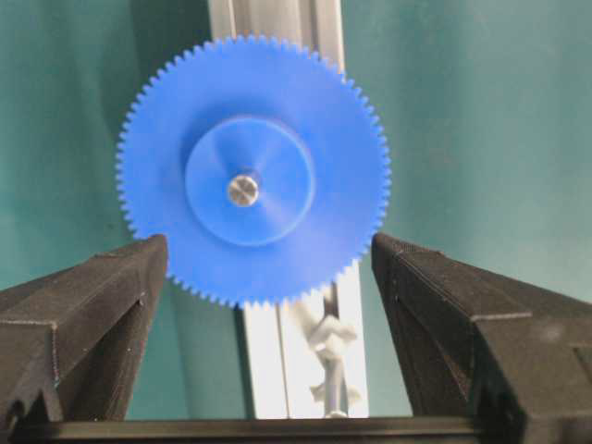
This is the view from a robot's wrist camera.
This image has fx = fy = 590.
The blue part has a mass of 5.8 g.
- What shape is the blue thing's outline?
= It is round, with small teeth all around its edge.
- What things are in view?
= A blue gear, a metal pin, a metal rail, a green surface and dark gripper fingers
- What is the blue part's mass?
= The blue part's mass is 5.8 g.
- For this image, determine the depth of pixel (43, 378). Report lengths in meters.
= 0.096
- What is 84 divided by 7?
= It's 12
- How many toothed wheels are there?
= Just one
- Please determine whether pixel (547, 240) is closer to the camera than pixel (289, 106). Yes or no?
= no
